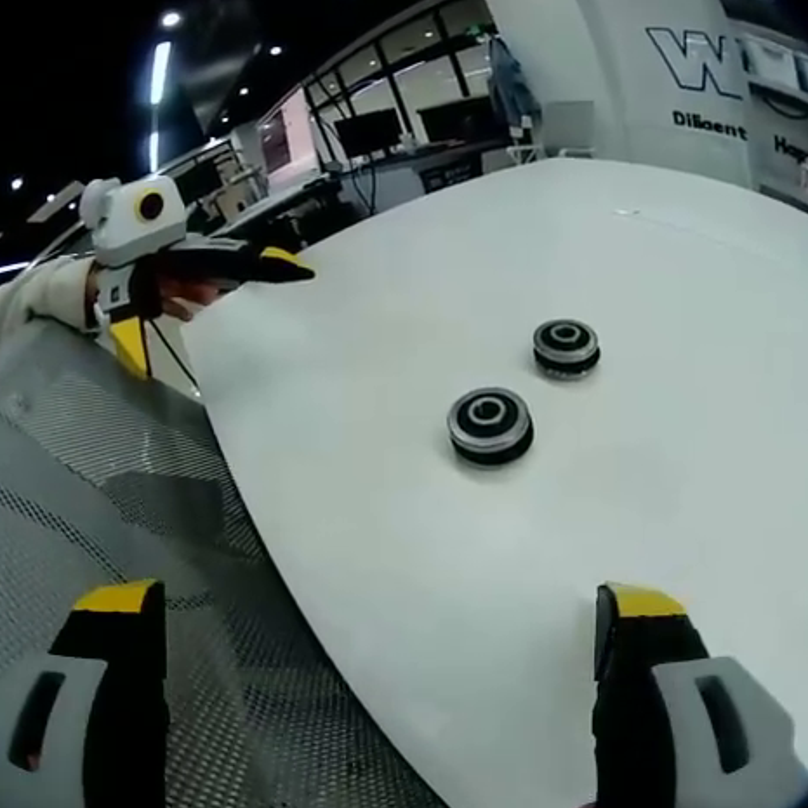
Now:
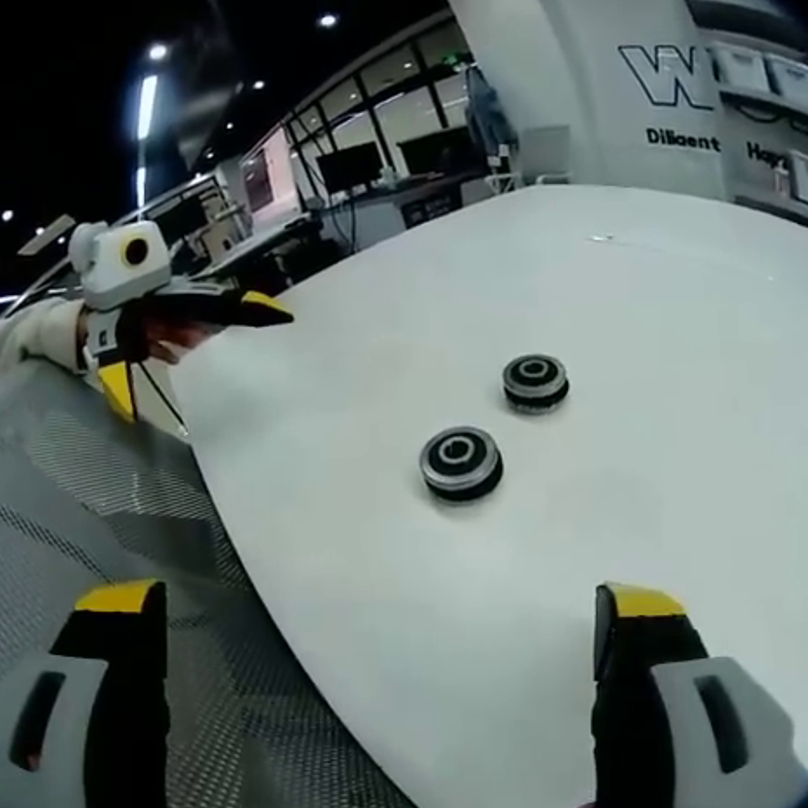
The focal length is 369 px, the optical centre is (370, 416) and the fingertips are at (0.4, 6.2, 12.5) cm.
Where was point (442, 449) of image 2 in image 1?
[471, 409]
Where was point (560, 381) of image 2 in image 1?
[591, 348]
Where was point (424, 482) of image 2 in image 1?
[452, 443]
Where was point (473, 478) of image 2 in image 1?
[504, 441]
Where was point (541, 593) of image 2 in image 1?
[564, 569]
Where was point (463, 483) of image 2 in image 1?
[493, 446]
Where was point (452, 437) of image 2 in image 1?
[482, 397]
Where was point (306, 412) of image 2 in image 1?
[325, 371]
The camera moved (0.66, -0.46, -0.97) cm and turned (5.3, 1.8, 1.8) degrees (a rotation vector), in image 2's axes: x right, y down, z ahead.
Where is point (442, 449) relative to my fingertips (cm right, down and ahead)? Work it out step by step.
In image 1: (471, 409)
Lens distortion: small
Corrected for the turn = (471, 409) rotated by (-5.3, -1.8, -1.8) degrees = (459, 440)
Shift in x = 459 - 442 = 17 px
Pixels from centre = 459 - 370 = 89 px
Depth = (focal length * move right - pixels from centre * move ahead) / shift = (369 * 0.66 - 89 * (-0.97)) / 17 = (243.54 - (-86.33)) / 17 = 329.87 / 17 = 19.4 cm
Right of the camera = (x - centre x) * depth / focal length = (442 - 370) * 19.4 / 369 = 3.8 cm
Down from the camera = (y - centre y) * depth / focal length = (449 - 416) * 19.4 / 369 = 1.7 cm
From the fingertips = (right, down, depth) - fingertips = (3.8, 1.7, 19.4) - (0.4, 6.2, 12.5) = (3.4, -4.5, 6.9) cm
Between the fingers? no
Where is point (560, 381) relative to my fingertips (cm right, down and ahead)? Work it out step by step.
In image 1: (591, 348)
Lens distortion: too large to triangulate
Depth ~ 20.3 cm
Right of the camera ~ 11.6 cm
Down from the camera ~ -2.1 cm
From the fingertips = (right, down, depth) - fingertips = (11.6, -2.1, 20.3) - (0.4, 6.2, 12.5) = (11.2, -8.3, 7.8) cm
Between the fingers? no
